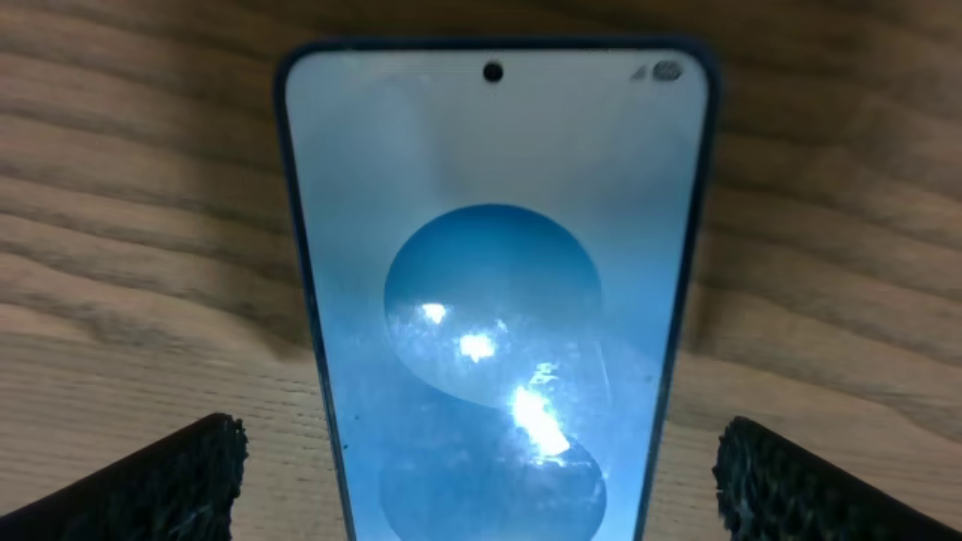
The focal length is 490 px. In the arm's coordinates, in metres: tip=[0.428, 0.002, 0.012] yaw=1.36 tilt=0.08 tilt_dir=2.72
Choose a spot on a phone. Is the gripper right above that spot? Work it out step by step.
Phone: at (496, 158)
Spot straight below the gripper: (479, 408)
Error right in the picture ≈ 0.003 m
Error up in the picture ≈ 0.054 m
Picture right, in the arm's axes = (cos(yaw), sin(yaw)) = (cos(1.36), sin(1.36)) = (0.209, 0.978)
Picture up, in the arm's axes = (-sin(yaw), cos(yaw)) = (-0.978, 0.209)
Move = error right × picture right + error up × picture up = 0.003 × (0.209, 0.978) + 0.054 × (-0.978, 0.209) = (-0.052, 0.014) m
New position = tip + move = (0.428, 0.002) + (-0.052, 0.014) = (0.376, 0.016) m
Length of the move = √((-0.052)² + 0.014²) = 0.054 m
Lined up (within 0.02 m)? 0.054 ≥ 0.02, so no
